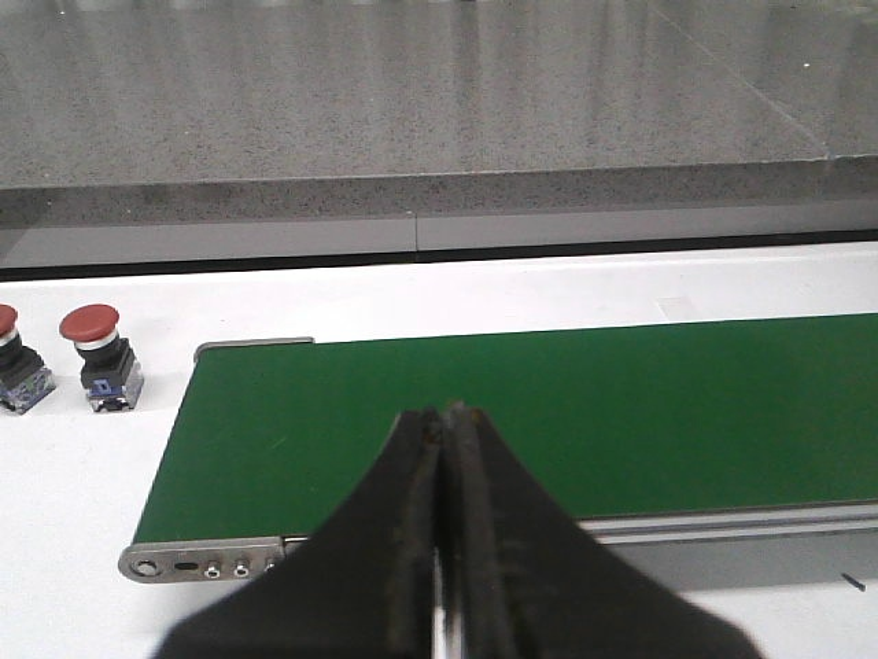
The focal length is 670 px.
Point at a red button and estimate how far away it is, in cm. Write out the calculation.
Position in the image: (89, 323)
Edge pixels: (61, 324), (115, 324)
Apparent span = 115 - 61 = 54 px
Real span ~ 3.7 cm
Depth = focal length * real span / apparent span = 670 * 3.7 / 54 = 45.9 cm
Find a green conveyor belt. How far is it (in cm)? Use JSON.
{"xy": [742, 412], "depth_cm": 39.8}
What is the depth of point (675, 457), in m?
0.372
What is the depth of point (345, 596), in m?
0.062
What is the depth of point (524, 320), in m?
0.584
